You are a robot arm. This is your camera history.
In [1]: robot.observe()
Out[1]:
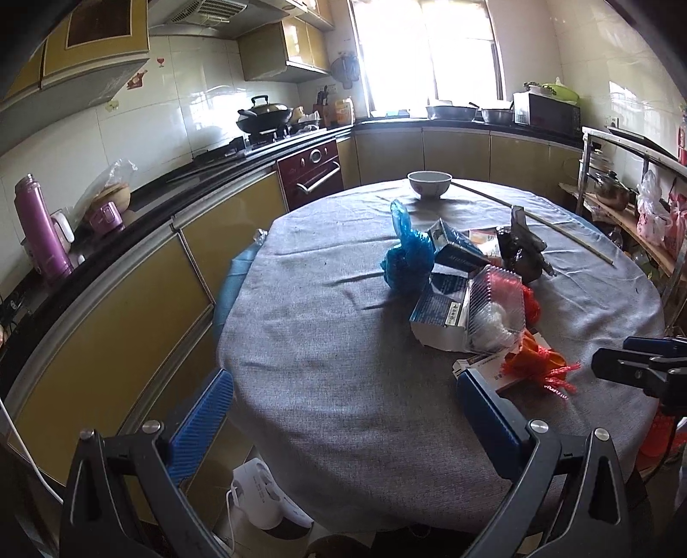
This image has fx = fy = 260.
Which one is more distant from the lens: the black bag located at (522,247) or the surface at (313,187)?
surface at (313,187)
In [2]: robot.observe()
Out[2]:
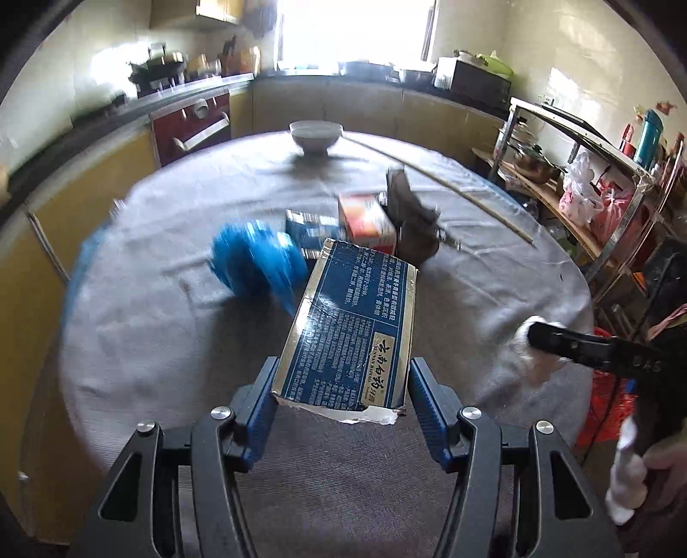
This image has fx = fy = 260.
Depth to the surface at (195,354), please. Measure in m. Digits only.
0.200
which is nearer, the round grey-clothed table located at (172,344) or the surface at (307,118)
round grey-clothed table located at (172,344)
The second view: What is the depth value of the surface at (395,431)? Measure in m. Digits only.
0.177
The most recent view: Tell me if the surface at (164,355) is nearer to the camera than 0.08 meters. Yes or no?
No.
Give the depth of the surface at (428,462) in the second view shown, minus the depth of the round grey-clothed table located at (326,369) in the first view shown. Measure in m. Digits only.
-0.111
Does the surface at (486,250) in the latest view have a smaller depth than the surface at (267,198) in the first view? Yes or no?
Yes.
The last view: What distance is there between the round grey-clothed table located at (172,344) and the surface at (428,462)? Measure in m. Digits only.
0.237
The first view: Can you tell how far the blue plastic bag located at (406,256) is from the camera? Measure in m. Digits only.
0.282
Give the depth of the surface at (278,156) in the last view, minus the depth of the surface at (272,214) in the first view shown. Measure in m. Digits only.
-0.256
